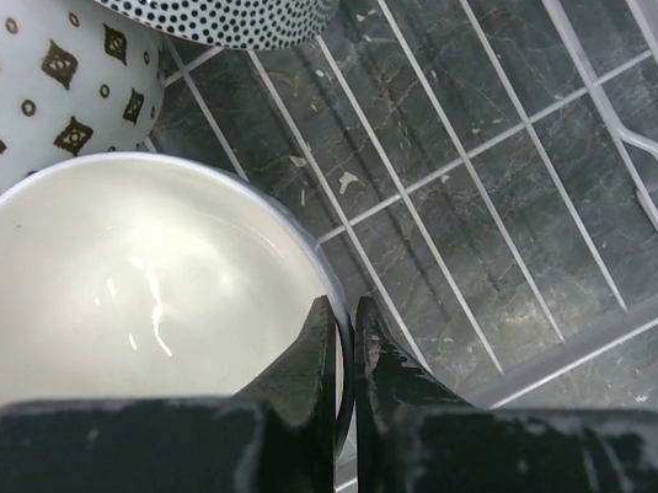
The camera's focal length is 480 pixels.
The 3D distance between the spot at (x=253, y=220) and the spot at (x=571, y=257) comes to 16.0 cm.
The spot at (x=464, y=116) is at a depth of 22.1 cm.
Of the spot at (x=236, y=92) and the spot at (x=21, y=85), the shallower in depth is the spot at (x=21, y=85).
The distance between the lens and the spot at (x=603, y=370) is 22.5 cm.
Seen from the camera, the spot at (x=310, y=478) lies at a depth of 6.5 cm.
